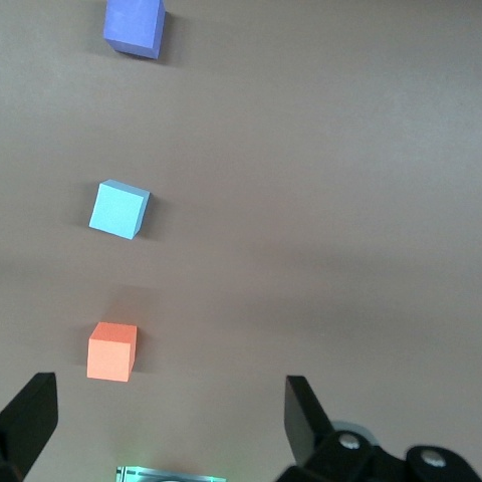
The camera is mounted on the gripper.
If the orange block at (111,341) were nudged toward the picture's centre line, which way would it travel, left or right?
right
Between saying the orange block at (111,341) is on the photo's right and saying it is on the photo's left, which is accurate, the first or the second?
the second
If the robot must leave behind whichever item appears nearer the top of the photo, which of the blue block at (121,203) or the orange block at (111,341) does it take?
the orange block
